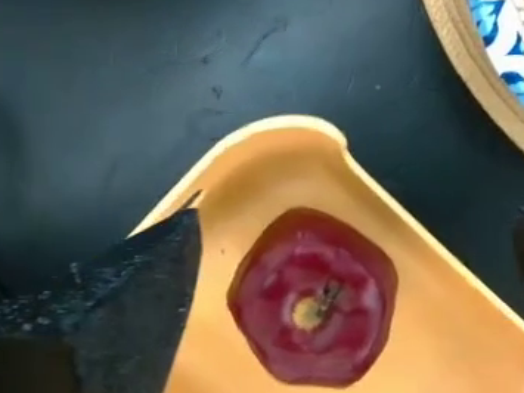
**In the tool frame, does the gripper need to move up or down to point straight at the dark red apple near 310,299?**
Down.

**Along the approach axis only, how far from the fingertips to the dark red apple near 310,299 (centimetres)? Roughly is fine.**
4 cm.

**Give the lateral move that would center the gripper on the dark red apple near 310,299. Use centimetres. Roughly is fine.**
1 cm to the left.

